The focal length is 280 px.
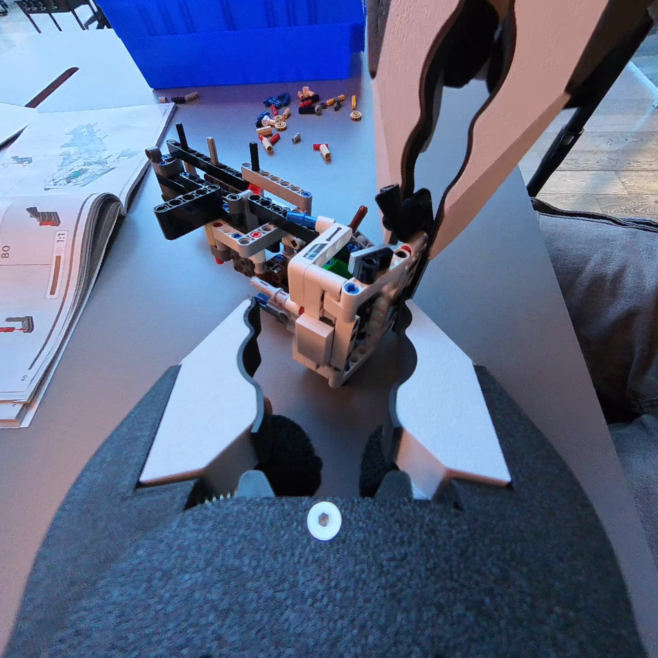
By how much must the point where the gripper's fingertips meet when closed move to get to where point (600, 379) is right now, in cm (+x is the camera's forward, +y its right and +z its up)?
(23.9, 38.5, -8.6)

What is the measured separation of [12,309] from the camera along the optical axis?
204 mm

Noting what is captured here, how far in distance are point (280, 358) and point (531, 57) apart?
0.555 feet

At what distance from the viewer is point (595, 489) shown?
0.136 m

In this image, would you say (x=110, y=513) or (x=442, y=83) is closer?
(x=110, y=513)

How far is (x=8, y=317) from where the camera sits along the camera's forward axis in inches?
7.94

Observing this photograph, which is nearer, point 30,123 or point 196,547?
point 196,547

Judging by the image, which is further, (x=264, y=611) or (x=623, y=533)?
(x=623, y=533)

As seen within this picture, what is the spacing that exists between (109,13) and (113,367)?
0.401 meters

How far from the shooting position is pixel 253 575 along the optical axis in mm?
43

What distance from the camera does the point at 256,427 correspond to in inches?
2.78

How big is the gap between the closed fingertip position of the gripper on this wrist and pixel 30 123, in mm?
478

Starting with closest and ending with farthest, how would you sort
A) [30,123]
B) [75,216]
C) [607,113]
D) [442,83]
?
[442,83]
[75,216]
[30,123]
[607,113]

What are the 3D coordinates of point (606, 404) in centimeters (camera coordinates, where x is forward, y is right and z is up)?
(41.2, 41.5, -11.2)

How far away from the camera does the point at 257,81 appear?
358mm

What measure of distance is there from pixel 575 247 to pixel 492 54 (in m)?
0.366

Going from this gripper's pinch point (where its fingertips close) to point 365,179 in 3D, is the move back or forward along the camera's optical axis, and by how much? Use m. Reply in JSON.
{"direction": "forward", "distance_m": 0.106}

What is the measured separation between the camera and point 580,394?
158 mm

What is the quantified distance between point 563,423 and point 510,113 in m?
0.153

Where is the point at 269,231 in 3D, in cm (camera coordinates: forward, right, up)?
(15.0, -3.2, 5.3)

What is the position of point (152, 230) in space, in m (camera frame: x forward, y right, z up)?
(0.242, -0.155, 0.086)

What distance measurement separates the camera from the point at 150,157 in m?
0.185

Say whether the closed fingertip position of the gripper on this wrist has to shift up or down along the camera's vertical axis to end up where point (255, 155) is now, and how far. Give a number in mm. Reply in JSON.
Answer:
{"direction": "up", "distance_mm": 90}

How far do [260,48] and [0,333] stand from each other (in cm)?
39.0

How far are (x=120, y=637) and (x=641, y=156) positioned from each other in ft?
7.161

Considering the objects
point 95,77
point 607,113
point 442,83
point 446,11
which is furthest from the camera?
point 607,113

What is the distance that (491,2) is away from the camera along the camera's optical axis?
0.334 ft
